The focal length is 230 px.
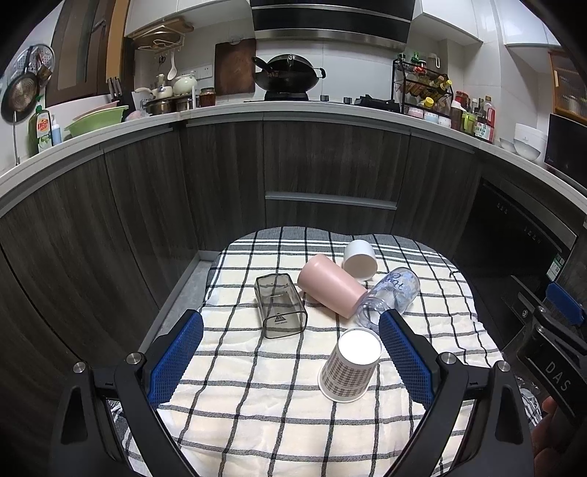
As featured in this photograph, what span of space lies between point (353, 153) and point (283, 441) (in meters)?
0.91

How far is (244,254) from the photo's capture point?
51.0 cm

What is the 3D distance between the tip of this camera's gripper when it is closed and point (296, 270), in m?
0.34

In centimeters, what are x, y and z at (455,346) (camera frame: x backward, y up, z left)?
(-29.1, -17.4, -29.2)

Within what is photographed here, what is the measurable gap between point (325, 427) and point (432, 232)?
1.05 metres

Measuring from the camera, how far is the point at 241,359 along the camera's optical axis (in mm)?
296

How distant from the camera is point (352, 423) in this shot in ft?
0.70

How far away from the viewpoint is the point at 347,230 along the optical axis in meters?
1.02

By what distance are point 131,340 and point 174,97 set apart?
1334 millimetres

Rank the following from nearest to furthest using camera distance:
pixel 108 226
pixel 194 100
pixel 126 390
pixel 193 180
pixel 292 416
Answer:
pixel 126 390 → pixel 292 416 → pixel 108 226 → pixel 193 180 → pixel 194 100

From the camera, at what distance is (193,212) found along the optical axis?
1.05m

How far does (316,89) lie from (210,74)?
691mm

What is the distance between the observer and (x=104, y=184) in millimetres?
464

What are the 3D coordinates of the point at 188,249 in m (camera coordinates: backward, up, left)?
(-1.063, -0.005, 0.521)

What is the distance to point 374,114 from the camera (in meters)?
0.70

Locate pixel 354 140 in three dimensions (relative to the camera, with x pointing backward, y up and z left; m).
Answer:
(-0.790, 0.425, -0.251)

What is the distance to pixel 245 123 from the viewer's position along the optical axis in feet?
2.58

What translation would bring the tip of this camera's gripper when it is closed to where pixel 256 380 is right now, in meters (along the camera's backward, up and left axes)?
(-0.138, -0.146, 0.047)

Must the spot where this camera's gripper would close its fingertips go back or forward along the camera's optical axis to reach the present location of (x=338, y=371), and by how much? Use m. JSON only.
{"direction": "forward", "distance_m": 0.091}

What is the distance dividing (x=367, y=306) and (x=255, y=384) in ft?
0.66

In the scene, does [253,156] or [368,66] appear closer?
[253,156]

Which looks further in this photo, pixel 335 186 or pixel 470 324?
pixel 335 186

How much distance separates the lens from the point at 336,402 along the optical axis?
0.795ft

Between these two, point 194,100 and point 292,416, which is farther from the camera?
point 194,100

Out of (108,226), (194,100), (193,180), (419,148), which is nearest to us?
(108,226)

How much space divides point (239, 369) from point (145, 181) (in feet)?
2.37

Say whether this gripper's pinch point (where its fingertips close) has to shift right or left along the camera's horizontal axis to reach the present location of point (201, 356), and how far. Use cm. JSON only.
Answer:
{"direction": "left", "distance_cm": 13.3}
